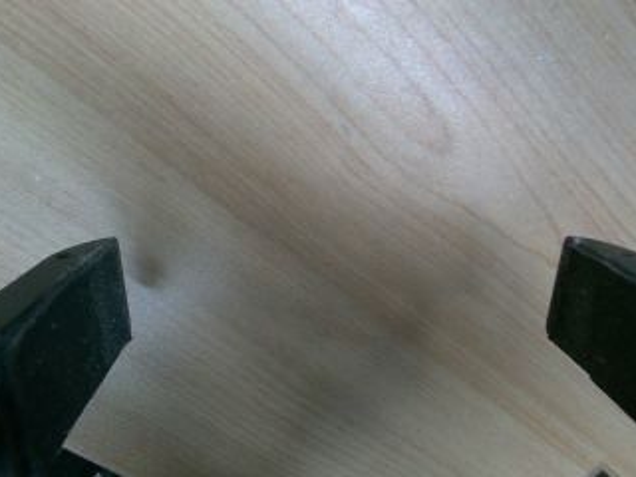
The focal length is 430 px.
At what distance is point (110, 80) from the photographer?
88 mm

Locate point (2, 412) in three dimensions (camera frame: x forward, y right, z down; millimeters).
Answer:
(54, -40, 22)

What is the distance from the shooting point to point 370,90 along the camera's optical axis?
0.09 metres

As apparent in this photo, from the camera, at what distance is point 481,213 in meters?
0.10

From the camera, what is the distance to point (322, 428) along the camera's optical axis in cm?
11.7

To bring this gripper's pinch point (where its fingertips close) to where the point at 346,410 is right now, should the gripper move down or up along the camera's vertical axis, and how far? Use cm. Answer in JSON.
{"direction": "down", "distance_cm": 4.0}

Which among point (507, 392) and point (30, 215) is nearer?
point (30, 215)

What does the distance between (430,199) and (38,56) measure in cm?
8.8

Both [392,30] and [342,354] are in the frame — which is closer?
[392,30]

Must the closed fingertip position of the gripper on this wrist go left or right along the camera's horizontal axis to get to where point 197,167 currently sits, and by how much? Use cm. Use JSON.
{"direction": "left", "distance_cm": 3.4}

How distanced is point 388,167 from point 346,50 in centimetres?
2.7

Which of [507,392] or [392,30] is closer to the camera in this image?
[392,30]

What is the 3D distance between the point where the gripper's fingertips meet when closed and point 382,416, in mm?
43

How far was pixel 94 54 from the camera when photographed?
86 mm

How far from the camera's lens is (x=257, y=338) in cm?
10.8

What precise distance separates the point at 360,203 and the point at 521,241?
0.136ft

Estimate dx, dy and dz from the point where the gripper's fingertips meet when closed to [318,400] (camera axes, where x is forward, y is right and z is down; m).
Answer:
(0.002, -0.007, 0.037)

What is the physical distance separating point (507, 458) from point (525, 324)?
0.141ft

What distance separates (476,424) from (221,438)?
7.0cm

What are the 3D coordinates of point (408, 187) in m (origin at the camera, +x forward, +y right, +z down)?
(0.100, 0.021, -0.012)

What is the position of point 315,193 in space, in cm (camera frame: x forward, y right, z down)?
(9.9, -0.1, -1.0)

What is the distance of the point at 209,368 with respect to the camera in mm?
109

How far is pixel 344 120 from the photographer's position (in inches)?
3.72

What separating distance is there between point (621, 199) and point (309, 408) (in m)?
0.09

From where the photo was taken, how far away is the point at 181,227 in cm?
9.8
